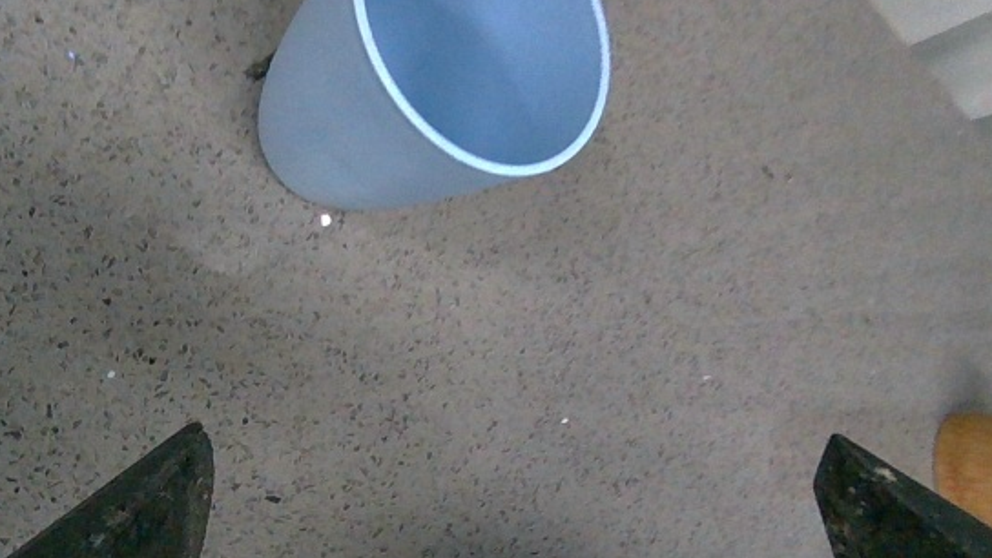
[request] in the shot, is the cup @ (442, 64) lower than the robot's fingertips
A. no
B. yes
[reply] A
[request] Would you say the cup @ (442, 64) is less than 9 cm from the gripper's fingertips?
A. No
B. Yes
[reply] A
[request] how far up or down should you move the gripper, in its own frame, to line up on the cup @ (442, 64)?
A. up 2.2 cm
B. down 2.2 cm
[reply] A
